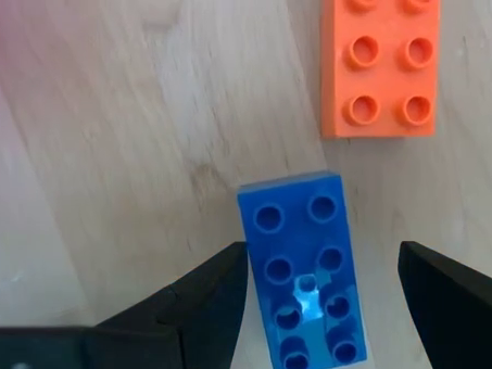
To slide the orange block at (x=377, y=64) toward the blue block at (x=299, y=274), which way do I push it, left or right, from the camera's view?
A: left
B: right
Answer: A
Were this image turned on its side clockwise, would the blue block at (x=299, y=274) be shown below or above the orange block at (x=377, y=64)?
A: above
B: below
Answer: A
